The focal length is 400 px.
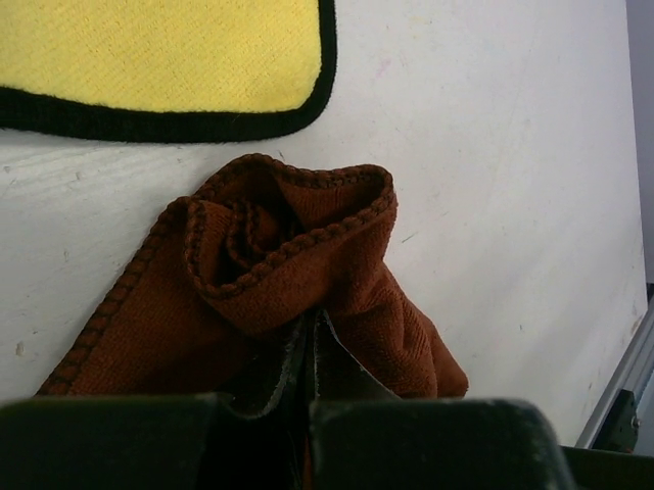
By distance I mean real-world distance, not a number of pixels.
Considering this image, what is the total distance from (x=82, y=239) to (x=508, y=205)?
247 mm

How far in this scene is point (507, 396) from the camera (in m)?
0.280

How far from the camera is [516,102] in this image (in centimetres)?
27.1

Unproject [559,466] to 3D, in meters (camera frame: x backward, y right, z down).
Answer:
(-0.031, 0.018, 0.017)

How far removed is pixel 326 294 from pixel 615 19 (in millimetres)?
447

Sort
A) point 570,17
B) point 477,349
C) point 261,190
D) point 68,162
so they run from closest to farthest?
point 68,162, point 261,190, point 477,349, point 570,17

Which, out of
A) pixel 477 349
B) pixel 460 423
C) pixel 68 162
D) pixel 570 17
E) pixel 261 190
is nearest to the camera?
pixel 460 423

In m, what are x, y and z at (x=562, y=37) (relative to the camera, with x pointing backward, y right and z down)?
(-0.313, 0.182, -0.168)

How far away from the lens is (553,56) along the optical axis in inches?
11.96

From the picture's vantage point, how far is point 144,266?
0.122 metres

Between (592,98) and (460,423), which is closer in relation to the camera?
(460,423)

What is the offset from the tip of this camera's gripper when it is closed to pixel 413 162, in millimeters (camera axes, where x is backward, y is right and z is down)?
(-57, 49, -68)

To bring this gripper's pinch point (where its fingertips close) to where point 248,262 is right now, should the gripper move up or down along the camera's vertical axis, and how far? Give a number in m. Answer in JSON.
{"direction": "up", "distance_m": 0.020}

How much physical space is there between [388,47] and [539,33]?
0.552 feet

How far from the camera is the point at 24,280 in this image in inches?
4.18

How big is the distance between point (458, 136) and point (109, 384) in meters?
0.206

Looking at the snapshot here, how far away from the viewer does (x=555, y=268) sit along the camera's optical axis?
0.322 m

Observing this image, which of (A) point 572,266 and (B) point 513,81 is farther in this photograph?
(A) point 572,266

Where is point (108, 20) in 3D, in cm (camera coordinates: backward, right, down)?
(-11.3, -6.5, -6.5)

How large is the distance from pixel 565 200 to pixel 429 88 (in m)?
0.191

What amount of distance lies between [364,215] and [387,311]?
4.0 centimetres

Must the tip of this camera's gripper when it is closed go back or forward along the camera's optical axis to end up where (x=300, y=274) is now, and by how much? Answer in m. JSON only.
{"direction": "back", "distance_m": 0.029}

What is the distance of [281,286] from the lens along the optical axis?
0.384 ft

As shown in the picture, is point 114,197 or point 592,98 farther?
point 592,98

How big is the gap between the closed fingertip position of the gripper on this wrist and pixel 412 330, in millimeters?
39

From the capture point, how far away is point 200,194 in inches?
5.06

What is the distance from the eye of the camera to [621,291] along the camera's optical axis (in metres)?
0.439
